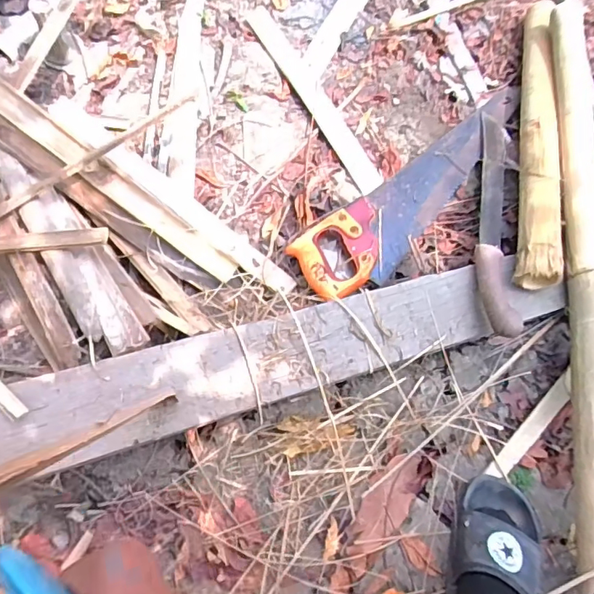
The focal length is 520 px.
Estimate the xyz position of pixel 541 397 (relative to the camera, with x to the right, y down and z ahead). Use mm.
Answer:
(338, 139, 716)

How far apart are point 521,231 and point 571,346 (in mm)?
171

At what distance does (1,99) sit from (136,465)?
54.6 cm

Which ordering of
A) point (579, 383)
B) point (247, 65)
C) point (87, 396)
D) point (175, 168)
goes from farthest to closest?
1. point (247, 65)
2. point (175, 168)
3. point (579, 383)
4. point (87, 396)

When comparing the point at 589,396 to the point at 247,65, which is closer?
the point at 589,396

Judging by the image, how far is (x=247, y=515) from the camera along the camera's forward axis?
0.652 metres

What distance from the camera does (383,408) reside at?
69.8cm

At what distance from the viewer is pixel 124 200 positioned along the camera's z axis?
735 millimetres

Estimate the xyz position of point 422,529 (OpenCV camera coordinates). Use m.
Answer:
(0.159, 0.296, 0.658)

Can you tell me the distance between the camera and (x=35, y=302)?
646 mm

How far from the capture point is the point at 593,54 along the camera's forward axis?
101.0 centimetres

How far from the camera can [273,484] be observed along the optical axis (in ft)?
2.181

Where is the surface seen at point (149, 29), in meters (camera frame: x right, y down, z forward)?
(-0.266, -0.482, 0.932)

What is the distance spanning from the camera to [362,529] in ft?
2.154

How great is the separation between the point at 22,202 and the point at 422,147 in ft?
2.020

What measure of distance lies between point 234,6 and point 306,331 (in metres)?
0.672

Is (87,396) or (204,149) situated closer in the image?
(87,396)

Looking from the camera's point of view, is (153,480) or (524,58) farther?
(524,58)

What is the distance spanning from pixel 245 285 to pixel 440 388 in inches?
12.02

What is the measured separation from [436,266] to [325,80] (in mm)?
398

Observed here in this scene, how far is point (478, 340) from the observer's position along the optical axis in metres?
0.725

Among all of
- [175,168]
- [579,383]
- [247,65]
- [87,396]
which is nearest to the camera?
[87,396]

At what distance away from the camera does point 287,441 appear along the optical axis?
67.6 cm
